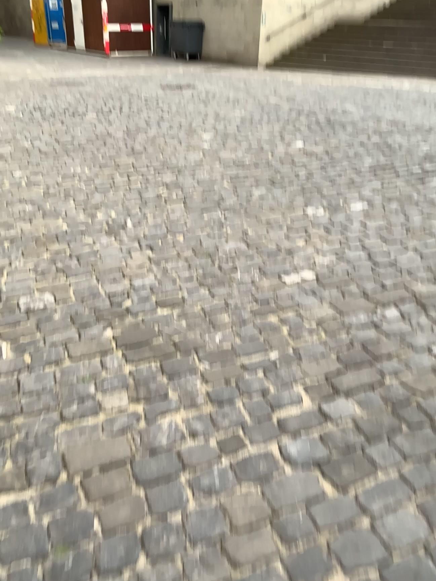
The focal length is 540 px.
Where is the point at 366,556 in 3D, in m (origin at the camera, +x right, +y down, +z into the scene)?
(0.41, 0.74, 1.48)

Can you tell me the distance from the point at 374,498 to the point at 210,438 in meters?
0.58

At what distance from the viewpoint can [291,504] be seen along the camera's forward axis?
165 cm

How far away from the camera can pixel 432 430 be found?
6.33ft

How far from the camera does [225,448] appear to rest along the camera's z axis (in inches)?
73.4

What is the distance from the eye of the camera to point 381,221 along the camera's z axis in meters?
3.84

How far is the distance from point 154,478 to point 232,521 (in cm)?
30

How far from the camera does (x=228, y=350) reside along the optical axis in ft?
7.85

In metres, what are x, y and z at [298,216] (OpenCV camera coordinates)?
(0.59, -0.54, 3.96)

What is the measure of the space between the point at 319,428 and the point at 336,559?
530 millimetres

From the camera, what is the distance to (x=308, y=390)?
214 cm

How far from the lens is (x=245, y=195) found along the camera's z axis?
173 inches

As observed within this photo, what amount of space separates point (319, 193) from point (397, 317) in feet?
6.70

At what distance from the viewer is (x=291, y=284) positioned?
2979 mm

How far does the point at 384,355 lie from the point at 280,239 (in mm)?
1398

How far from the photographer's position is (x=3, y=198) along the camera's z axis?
4.23 m

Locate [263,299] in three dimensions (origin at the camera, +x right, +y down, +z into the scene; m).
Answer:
(0.24, 0.05, 2.82)

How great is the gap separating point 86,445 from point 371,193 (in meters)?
3.38
